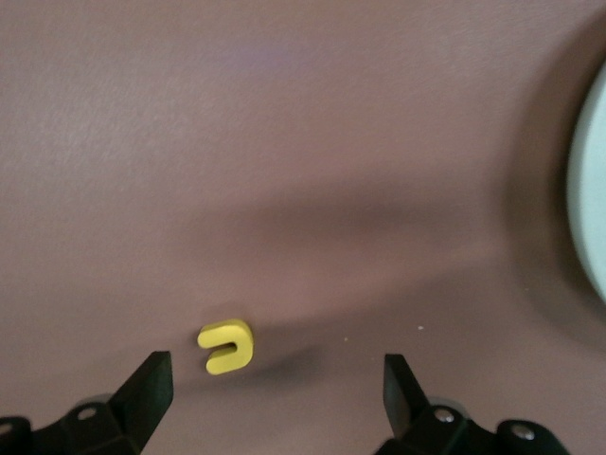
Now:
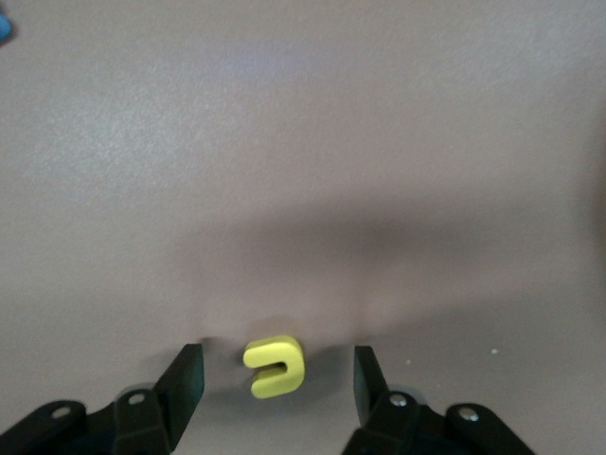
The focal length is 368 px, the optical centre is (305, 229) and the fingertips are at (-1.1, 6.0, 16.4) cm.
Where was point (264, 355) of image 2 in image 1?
[217, 336]
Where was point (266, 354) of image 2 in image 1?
[218, 335]
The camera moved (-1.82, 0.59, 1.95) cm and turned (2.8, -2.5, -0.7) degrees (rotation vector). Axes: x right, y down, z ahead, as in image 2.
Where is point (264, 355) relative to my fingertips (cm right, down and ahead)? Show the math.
Same point in image 1: (217, 336)
Lens distortion: small
Without the rotation = (217, 336) rotated by (-2.8, 2.5, 0.7) degrees = (231, 354)
Parallax in x = 231 - 264 = -33 px
Pixels from centre = 231 - 305 = -74 px
Depth = (focal length · move right - pixels from centre · move ahead) / parallax = (368 · (-1.82) - (-74) · 1.95) / (-33) = (-669.76 - (-144.3)) / (-33) = -525.46 / (-33) = 15.9 cm
Right of the camera = (x - centre x) · depth / focal length = (264 - 305) · 15.9 / 368 = -1.8 cm
Down from the camera = (y - centre y) · depth / focal length = (355 - 229) · 15.9 / 368 = 5.4 cm
From the fingertips = (right, down, depth) - fingertips = (-1.8, 5.4, 15.9) - (-1.1, 6.0, 16.4) = (-0.7, -0.6, -0.5) cm
Between the fingers? yes
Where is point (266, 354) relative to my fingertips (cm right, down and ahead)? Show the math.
Same point in image 1: (218, 335)
Lens distortion: small
Without the rotation = (218, 335) rotated by (-2.8, 2.5, 0.7) degrees = (232, 353)
Parallax in x = 232 - 266 = -34 px
Pixels from centre = 232 - 305 = -73 px
Depth = (focal length · move right - pixels from centre · move ahead) / parallax = (368 · (-1.82) - (-73) · 1.95) / (-34) = (-669.76 - (-142.35)) / (-34) = -527.41 / (-34) = 15.5 cm
Right of the camera = (x - centre x) · depth / focal length = (266 - 305) · 15.5 / 368 = -1.6 cm
Down from the camera = (y - centre y) · depth / focal length = (354 - 229) · 15.5 / 368 = 5.3 cm
From the fingertips = (right, down, depth) - fingertips = (-1.6, 5.3, 15.5) - (-1.1, 6.0, 16.4) = (-0.5, -0.7, -0.9) cm
Between the fingers? yes
